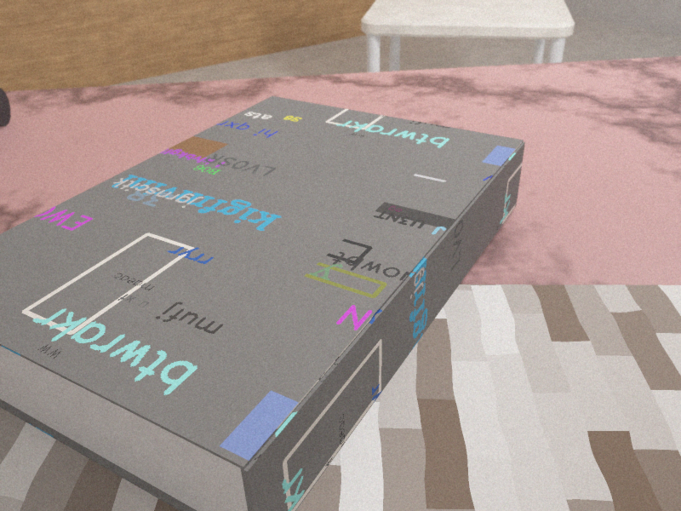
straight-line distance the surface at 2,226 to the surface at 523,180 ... 28 centimetres
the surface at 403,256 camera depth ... 22 centimetres
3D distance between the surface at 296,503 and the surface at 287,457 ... 2 centimetres
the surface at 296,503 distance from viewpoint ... 17 centimetres
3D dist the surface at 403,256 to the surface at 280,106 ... 17 centimetres
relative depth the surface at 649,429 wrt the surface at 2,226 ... -13 centimetres
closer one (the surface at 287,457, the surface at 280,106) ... The surface at 287,457
